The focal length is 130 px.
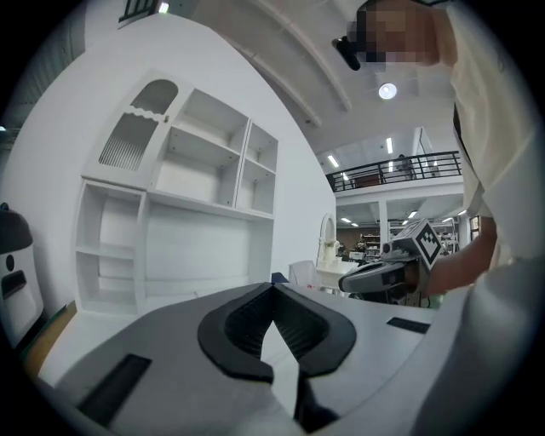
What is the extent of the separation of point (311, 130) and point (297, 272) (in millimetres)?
5527

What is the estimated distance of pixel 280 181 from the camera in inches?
50.29

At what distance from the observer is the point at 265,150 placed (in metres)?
1.027

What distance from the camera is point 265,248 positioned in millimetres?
866

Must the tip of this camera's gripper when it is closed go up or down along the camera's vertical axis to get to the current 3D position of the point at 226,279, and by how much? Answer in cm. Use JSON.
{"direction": "down", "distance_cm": 37.9}

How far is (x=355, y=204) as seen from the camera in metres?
3.831

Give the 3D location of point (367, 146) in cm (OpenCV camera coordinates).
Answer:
(387.3, -294.3, 414.5)

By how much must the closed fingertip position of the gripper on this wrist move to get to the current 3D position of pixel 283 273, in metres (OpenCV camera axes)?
(0.096, 0.516, 1.123)

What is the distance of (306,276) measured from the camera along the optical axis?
1401 mm

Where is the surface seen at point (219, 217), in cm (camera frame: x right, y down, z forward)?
(-36.5, -0.1, 83.5)

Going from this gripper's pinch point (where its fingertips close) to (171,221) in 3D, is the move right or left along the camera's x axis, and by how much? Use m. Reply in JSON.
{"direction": "left", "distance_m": 0.590}

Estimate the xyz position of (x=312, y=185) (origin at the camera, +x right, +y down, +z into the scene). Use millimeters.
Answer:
(587, -477, 1800)

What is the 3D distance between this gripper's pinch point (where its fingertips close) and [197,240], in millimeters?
783

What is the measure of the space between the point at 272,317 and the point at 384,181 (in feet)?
16.655

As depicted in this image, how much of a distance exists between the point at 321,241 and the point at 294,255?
679 millimetres

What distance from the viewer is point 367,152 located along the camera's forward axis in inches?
169.04

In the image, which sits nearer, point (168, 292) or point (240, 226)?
point (168, 292)

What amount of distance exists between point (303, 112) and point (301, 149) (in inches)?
159.39

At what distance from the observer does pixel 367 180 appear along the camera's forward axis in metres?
3.585

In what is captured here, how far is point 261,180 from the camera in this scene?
0.984 metres

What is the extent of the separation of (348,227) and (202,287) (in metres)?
7.192

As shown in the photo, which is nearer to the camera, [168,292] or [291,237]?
[168,292]

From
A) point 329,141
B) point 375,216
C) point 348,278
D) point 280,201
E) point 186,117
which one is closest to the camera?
point 348,278

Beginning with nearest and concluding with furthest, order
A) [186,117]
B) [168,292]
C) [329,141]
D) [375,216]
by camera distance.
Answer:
[168,292] < [186,117] < [329,141] < [375,216]

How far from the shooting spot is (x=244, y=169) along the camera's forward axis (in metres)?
0.841

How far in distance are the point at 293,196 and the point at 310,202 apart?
0.395 meters

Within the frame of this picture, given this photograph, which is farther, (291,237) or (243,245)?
(291,237)
